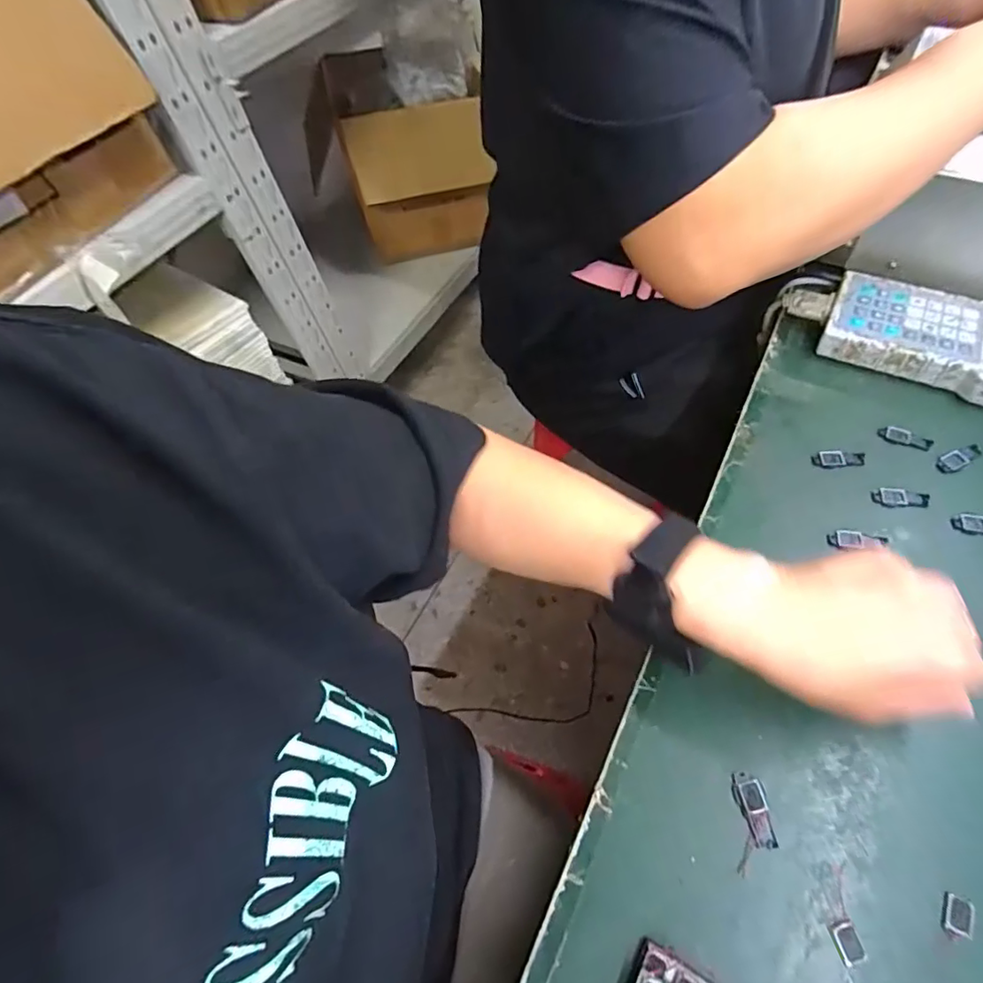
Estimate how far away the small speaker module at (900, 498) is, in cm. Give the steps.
Endpoints: (871, 496), (930, 500)
Real size ≈ 4.6 cm
Apparent size = √((930 - 871)² + (500 - 496)²) = 59 px
Focal length ≈ 540 px
Depth = focal length · real size / apparent size = 540 · 4.6 / 59 = 42.1 cm
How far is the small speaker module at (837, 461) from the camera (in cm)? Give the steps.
Endpoints: (810, 461), (865, 457)
Real size ≈ 4.4 cm
Apparent size = √((865 - 810)² + (461 - 457)²) = 55 px
Depth = focal length · real size / apparent size = 540 · 4.4 / 55 = 43.2 cm
